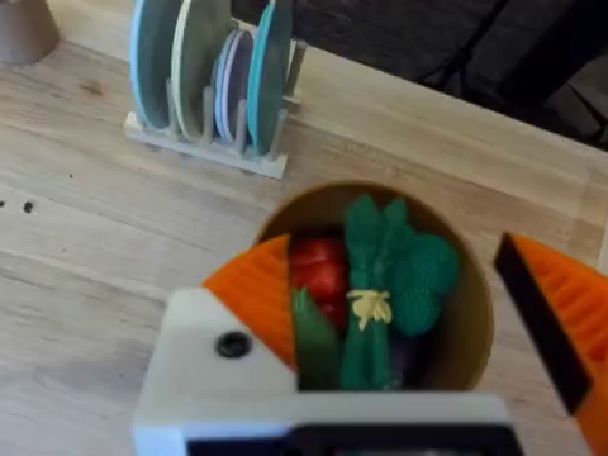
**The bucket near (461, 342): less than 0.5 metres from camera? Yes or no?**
yes

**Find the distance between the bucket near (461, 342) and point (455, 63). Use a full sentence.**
Taking depth into account, the bucket near (461, 342) and point (455, 63) are 1.397 metres apart.

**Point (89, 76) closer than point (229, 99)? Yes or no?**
no

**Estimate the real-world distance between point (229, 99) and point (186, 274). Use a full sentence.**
Measured in 3D, the distance from point (229, 99) to point (186, 274) is 0.126 metres.

